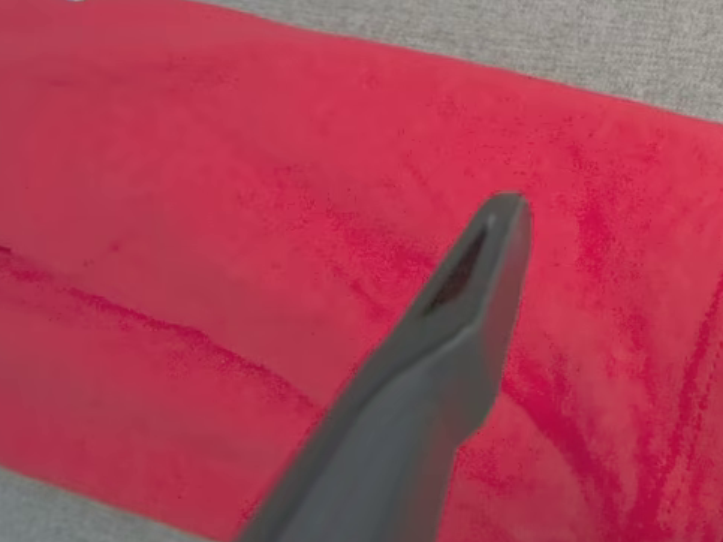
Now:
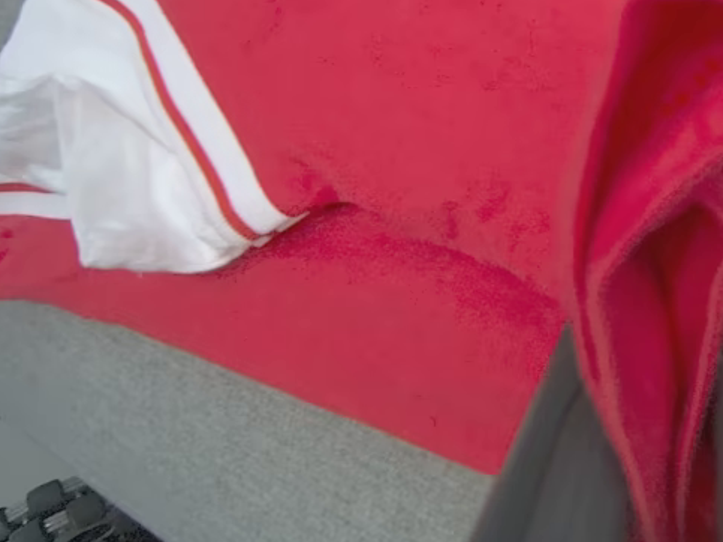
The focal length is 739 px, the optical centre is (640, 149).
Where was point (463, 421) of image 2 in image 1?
[187, 472]
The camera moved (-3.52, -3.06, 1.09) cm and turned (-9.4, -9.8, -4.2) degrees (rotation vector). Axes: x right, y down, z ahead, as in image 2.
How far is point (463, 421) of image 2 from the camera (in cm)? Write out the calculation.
Match in image 1: (187, 472)
Lens distortion: small
Corrected for the turn = (187, 472) rotated by (9.4, 9.8, 4.2) degrees = (348, 291)
Parallax in y = 291 - 421 = -130 px
Pixels from centre = 291 - 149 = 142 px
Depth = (focal length * move down - pixels from centre * move ahead) / parallax = (739 * (-3.06) - 142 * 1.09) / (-130) = (-2261.34 - 154.78) / (-130) = -2416.12 / (-130) = 18.6 cm
